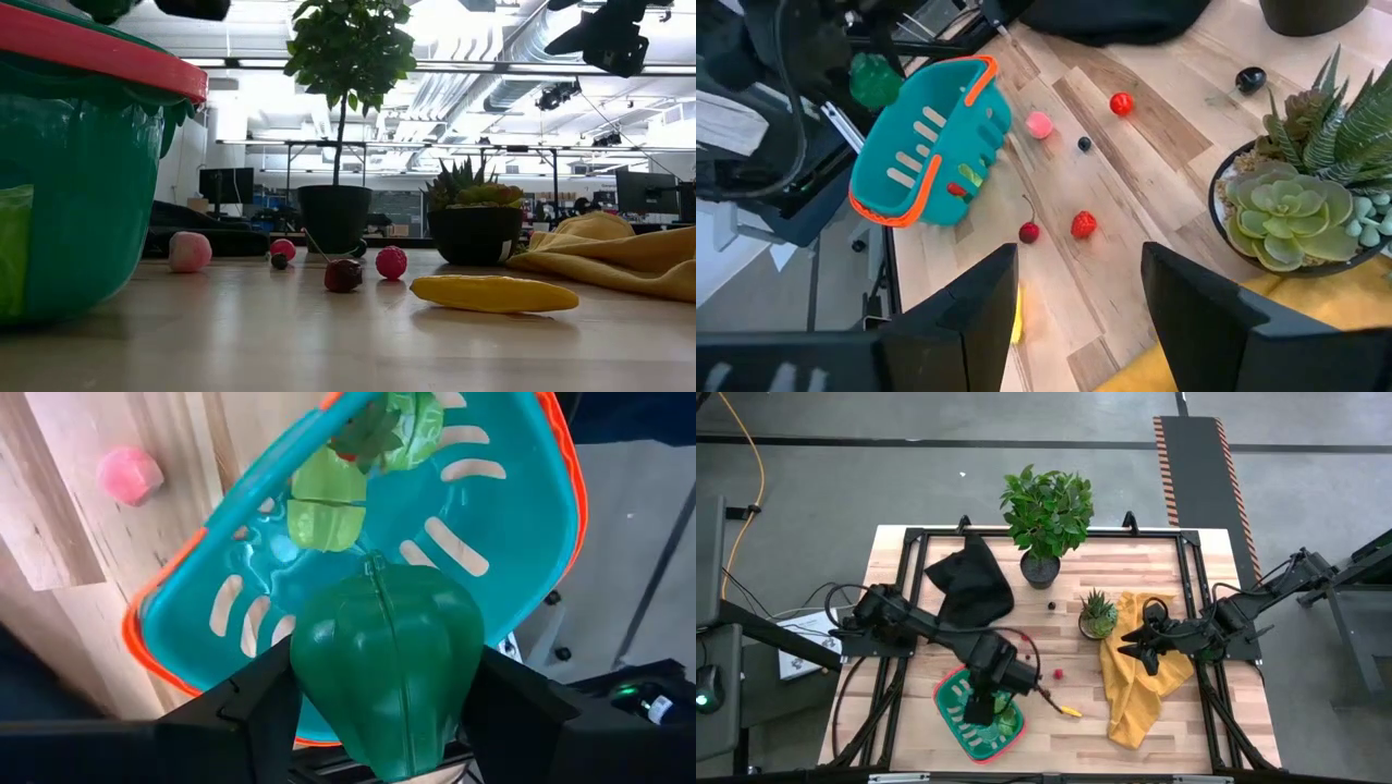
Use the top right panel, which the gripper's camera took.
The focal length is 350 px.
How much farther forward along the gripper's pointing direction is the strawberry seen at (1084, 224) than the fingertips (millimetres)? 218 millimetres.
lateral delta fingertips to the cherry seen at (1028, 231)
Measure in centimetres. 3.4 centimetres to the left.
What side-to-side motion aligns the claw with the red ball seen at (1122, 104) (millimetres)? 67 millimetres to the right.
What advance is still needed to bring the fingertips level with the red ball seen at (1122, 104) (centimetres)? 30.5 centimetres.
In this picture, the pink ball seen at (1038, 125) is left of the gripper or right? Left.
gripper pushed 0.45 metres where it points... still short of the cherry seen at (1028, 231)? No.
